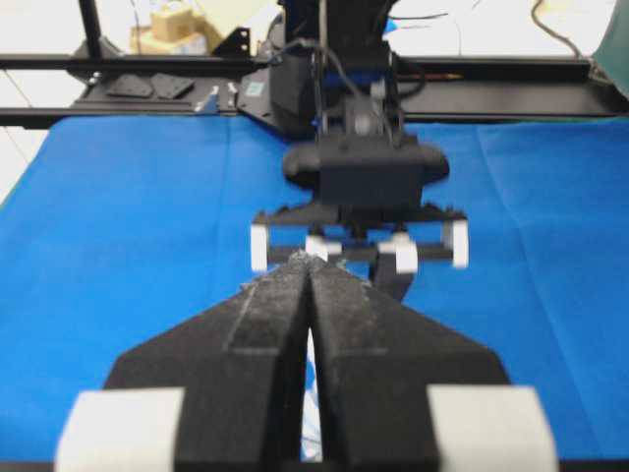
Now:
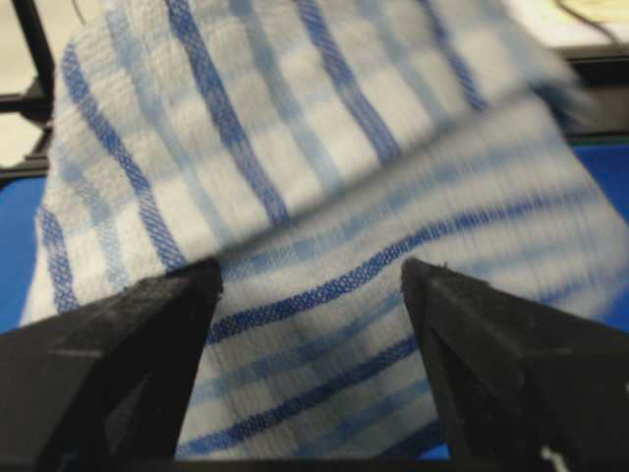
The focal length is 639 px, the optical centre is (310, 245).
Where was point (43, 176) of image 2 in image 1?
[90, 118]
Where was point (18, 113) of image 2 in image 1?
[65, 71]
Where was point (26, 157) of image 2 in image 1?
[76, 102]
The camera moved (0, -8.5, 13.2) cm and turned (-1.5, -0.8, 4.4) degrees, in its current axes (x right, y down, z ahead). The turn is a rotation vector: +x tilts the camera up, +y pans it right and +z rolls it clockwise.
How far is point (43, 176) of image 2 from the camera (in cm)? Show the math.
In image 1: (90, 118)
Lens distortion: small
Without the rotation = (90, 118) rotated by (1.5, 0.8, -4.4) degrees = (89, 118)
Disparity in y = 118 - 176 = -58 px
Pixels from centre = 118 - 245 = -127 px
Depth = (focal length × move down - pixels from centre × move ahead) / disparity = (639 × (-8.5) - (-127) × 13.2) / (-58) = (-5431.5 - (-1676.4)) / (-58) = -3755.1 / (-58) = 64.7 cm
